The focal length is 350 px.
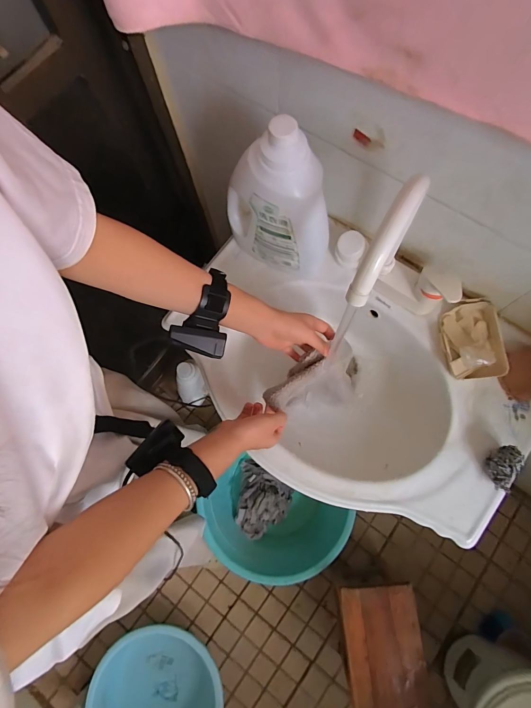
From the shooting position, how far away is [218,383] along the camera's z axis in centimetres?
59.9

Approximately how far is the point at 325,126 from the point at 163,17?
0.23 meters

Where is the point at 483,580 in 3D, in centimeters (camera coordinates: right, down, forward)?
(73.9, 76.8, 119.2)

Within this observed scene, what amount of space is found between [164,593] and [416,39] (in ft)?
4.75

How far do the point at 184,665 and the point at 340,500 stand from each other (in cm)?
105.6

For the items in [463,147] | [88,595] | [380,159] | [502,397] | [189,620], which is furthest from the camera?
[189,620]

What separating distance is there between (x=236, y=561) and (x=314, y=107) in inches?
44.42

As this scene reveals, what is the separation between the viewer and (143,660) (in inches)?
44.19

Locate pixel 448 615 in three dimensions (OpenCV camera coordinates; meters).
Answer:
(0.586, 0.835, 1.125)

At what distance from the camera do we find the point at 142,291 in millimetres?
382

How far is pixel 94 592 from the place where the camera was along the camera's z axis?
277mm

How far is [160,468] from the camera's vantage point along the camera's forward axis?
0.38 metres

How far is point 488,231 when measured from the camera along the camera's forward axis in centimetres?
47.9

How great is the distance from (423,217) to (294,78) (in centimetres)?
26.1

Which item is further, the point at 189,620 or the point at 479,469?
the point at 189,620

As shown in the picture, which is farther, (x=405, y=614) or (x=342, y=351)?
(x=405, y=614)

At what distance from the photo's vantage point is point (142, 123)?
664 mm

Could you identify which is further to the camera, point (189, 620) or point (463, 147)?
point (189, 620)

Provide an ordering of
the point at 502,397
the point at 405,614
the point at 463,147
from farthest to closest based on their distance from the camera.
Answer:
the point at 405,614
the point at 502,397
the point at 463,147

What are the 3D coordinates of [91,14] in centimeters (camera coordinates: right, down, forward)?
(-25.1, -48.8, 50.7)

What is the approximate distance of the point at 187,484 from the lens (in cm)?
36.9

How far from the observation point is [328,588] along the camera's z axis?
1.19 metres

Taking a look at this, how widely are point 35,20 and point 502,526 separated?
1746 mm
